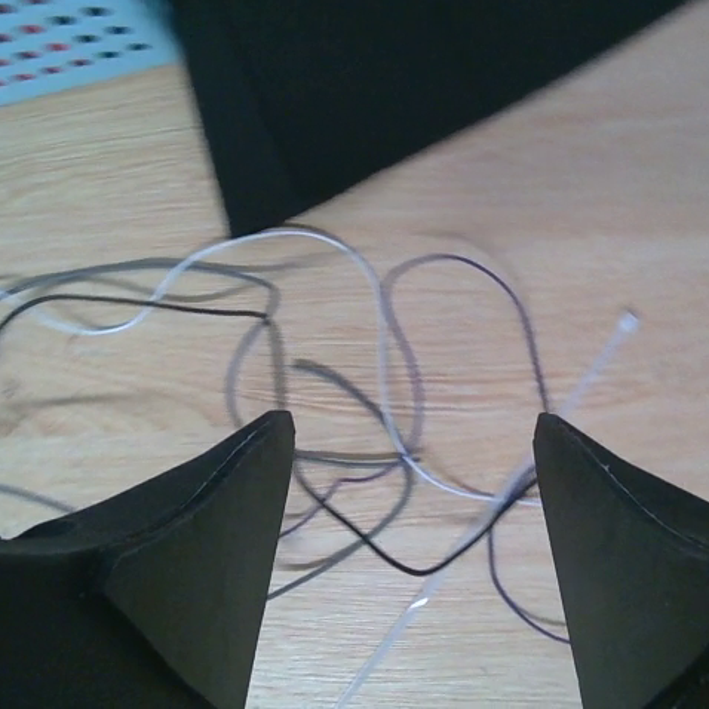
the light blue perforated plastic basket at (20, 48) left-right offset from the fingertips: left 6.8 in
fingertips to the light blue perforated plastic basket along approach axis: 7.2 in
